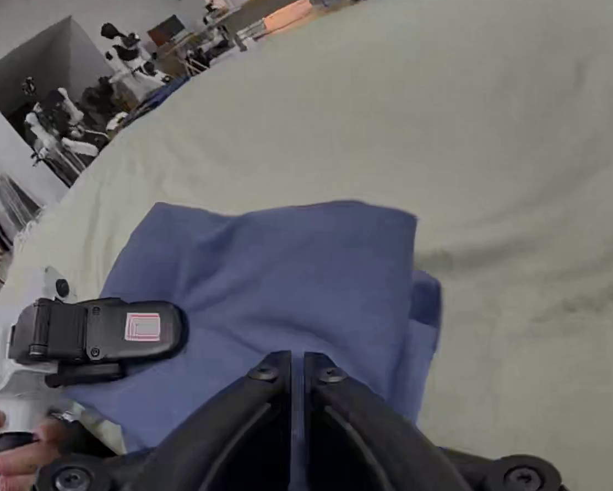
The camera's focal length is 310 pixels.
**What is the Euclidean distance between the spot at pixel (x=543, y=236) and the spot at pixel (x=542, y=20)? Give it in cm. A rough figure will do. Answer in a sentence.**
The actual distance between the spot at pixel (x=543, y=236) and the spot at pixel (x=542, y=20) is close to 36 cm.

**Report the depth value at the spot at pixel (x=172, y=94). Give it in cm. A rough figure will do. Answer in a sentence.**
The camera is separated from the spot at pixel (x=172, y=94) by 102 cm.

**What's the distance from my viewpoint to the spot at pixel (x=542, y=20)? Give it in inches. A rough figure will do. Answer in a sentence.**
The spot at pixel (x=542, y=20) appears at a camera distance of 10 in.

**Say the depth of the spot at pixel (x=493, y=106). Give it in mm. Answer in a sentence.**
The estimated depth of the spot at pixel (x=493, y=106) from the camera is 216 mm.

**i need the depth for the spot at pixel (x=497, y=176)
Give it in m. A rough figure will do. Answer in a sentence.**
The estimated depth of the spot at pixel (x=497, y=176) from the camera is 0.18 m.

